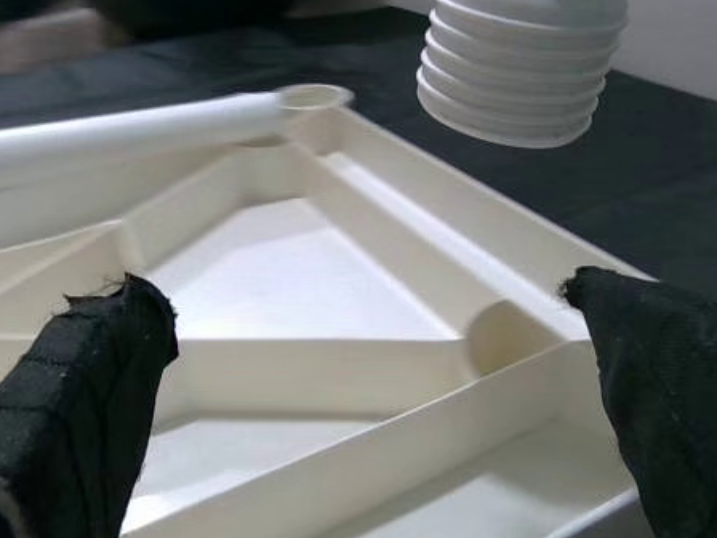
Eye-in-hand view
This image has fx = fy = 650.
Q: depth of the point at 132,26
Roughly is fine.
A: about 83 cm
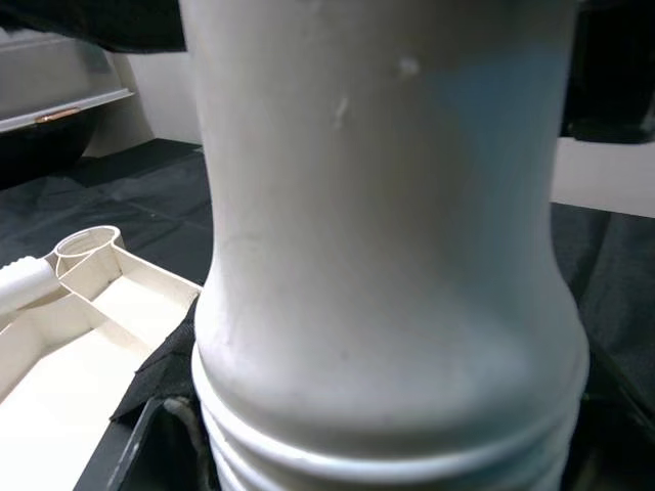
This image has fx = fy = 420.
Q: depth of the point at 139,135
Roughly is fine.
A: about 84 cm
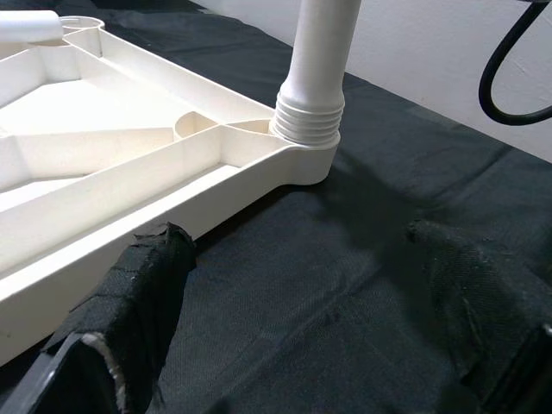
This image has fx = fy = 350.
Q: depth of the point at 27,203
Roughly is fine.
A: about 18 cm
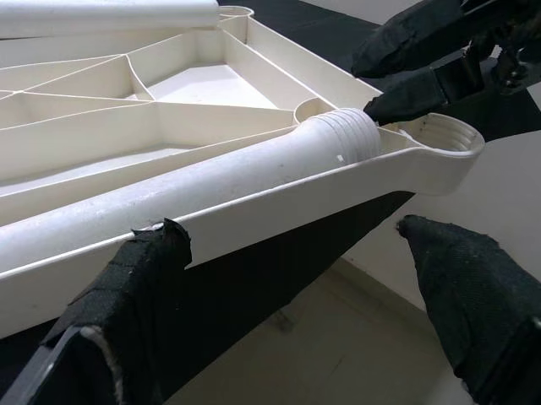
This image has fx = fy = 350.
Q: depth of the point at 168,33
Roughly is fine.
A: about 36 cm
